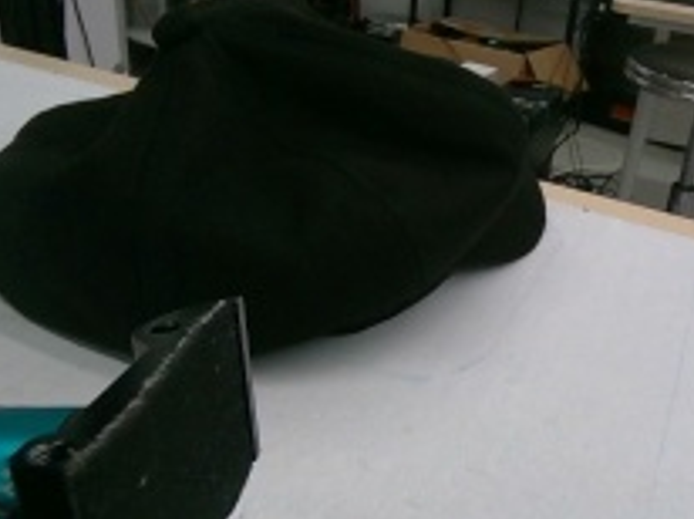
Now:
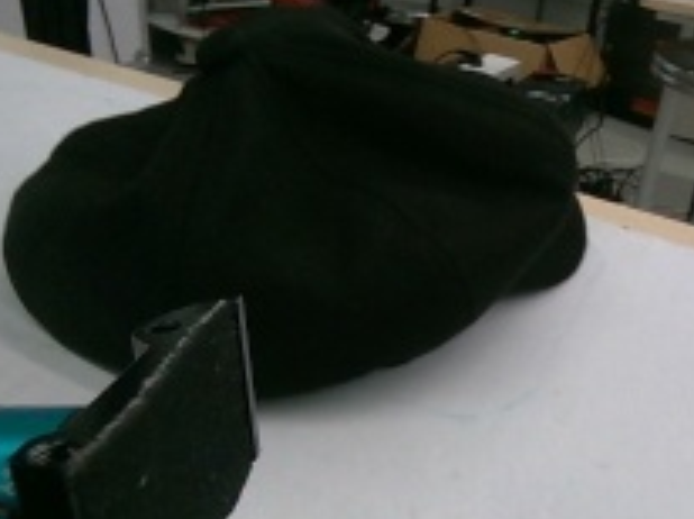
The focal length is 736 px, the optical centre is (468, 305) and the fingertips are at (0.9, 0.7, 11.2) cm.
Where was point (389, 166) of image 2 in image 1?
[342, 138]
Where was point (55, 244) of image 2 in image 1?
[15, 218]
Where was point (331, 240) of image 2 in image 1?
[283, 205]
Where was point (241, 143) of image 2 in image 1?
[195, 114]
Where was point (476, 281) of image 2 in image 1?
[427, 245]
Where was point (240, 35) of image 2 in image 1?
[196, 14]
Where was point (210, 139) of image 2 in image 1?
[165, 111]
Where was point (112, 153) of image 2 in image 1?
[71, 132]
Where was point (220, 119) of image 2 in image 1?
[175, 92]
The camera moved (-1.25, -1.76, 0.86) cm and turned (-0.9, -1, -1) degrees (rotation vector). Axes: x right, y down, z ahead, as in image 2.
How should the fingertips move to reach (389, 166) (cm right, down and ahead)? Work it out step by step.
In image 1: (342, 138)
Lens distortion: small
Corrected for the turn = (342, 138) rotated by (0.9, 1, 1) degrees = (358, 124)
Disparity in y = 124 - 166 = -42 px
Pixels from centre = 124 - 305 = -181 px
Depth = (focal length × move down - pixels from centre × move ahead) / disparity = (736 × (-1.76) - (-181) × 0.86) / (-42) = (-1295.36 - (-155.66)) / (-42) = -1139.7 / (-42) = 27.1 cm
Right of the camera = (x - centre x) × depth / focal length = (389 - 468) × 27.1 / 736 = -2.9 cm
Down from the camera = (y - centre y) × depth / focal length = (166 - 305) × 27.1 / 736 = -5.1 cm
Offset = (right, down, depth) - fingertips = (-2.9, -5.1, 27.1) - (0.9, 0.7, 11.2) = (-3.8, -5.8, 15.9) cm
Would closing now pinch that exact spot? no
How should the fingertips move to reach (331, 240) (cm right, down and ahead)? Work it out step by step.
In image 1: (283, 205)
Lens distortion: small
Corrected for the turn = (283, 205) rotated by (0.9, 1, 1) degrees = (298, 191)
Disparity in y = 191 - 240 = -49 px
Pixels from centre = 191 - 305 = -114 px
Depth = (focal length × move down - pixels from centre × move ahead) / disparity = (736 × (-1.76) - (-114) × 0.86) / (-49) = (-1295.36 - (-98.04)) / (-49) = -1197.32 / (-49) = 24.4 cm
Right of the camera = (x - centre x) × depth / focal length = (331 - 468) × 24.4 / 736 = -4.5 cm
Down from the camera = (y - centre y) × depth / focal length = (240 - 305) × 24.4 / 736 = -2.2 cm
Offset = (right, down, depth) - fingertips = (-4.5, -2.2, 24.4) - (0.9, 0.7, 11.2) = (-5.4, -2.9, 13.2) cm
Would closing now pinch that exact spot? no
